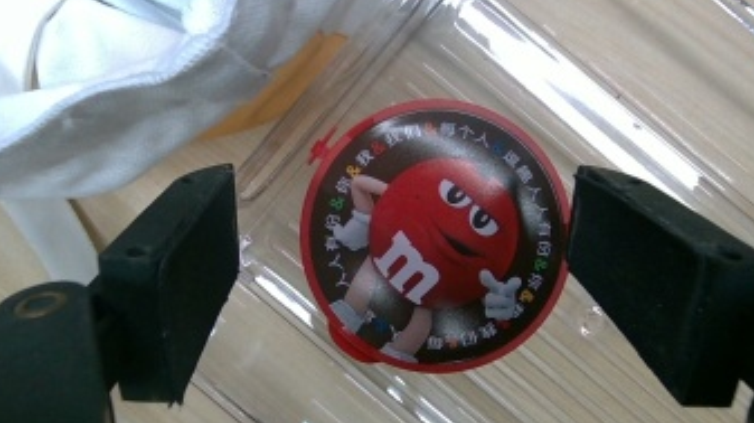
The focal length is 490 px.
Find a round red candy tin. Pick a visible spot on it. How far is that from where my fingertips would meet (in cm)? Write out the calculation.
Where the fingertips would meet: at (397, 200), depth ≈ 11.2 cm
Round red candy tin: at (435, 215), depth ≈ 9.5 cm
Forward = object depth − fingertip depth = 9.5 − 11.2 = -1.7 cm
Right of the fingertips ≈ 0.6 cm
Down from the fingertips ≈ 0.2 cm
Distance = √(forward² + right² + down²) = √((-1.7)² + 0.6² + 0.2²) = 1.8 cm
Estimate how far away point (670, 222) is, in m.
0.073
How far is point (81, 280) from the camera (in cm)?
18.8
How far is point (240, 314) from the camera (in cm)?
19.4
